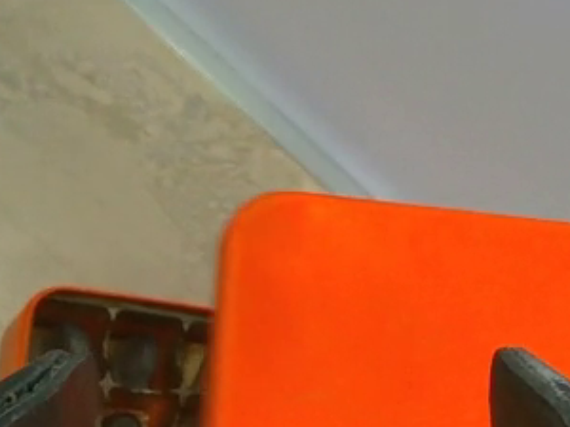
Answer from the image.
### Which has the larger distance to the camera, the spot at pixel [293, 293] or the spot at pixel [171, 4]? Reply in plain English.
The more distant is the spot at pixel [171, 4].

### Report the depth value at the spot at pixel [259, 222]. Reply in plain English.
Looks like 29.2 cm.

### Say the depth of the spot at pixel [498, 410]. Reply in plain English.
Maybe 13.7 cm.

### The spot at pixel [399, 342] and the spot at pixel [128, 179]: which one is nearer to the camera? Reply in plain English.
Looks like the spot at pixel [399, 342].

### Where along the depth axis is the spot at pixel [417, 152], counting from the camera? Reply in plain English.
60.0 cm.

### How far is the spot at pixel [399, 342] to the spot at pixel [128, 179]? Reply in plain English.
roughly 30.3 cm

